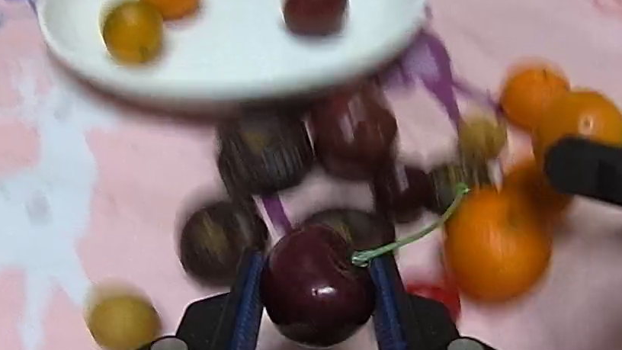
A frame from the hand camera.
**Question:** To pick up the dark cherry, how wide is it across in centimeters?
**Answer:** 2.4

**Question:** Find the depth of the dark cherry. Use centimeters.
**Answer:** 10.5

